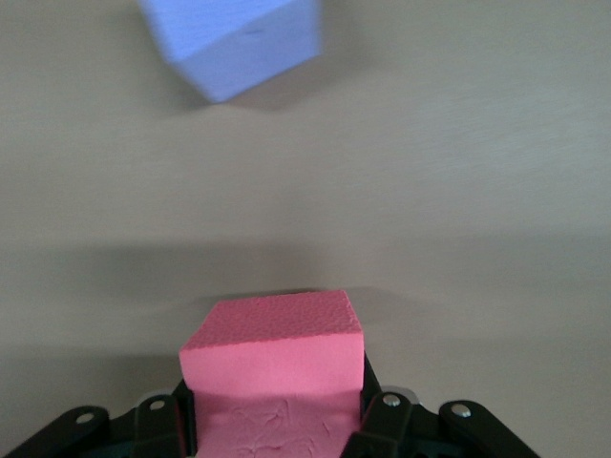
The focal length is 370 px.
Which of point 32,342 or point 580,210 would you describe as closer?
point 580,210

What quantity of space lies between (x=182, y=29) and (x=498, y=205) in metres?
0.17

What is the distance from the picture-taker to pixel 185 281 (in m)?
0.20

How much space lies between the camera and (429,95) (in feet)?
0.63

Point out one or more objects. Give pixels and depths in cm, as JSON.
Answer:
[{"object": "small red foam cube", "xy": [276, 358], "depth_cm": 11.3}]

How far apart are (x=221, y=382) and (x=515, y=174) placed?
0.574ft

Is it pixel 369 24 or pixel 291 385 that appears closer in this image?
pixel 291 385

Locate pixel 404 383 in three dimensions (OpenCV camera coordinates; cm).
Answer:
(5.4, 8.5, 20.5)

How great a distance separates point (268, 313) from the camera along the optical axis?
0.14 m

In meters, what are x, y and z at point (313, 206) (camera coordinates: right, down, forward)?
(0.003, -0.013, 0.200)

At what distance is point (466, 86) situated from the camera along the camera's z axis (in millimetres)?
192

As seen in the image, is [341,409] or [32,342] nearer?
[341,409]

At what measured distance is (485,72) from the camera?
19.1 centimetres

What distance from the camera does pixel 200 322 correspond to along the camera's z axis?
206mm

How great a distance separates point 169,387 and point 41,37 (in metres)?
0.21

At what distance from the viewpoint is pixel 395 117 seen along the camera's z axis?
195mm

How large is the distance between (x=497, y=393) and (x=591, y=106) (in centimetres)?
16.0

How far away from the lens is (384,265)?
201 mm
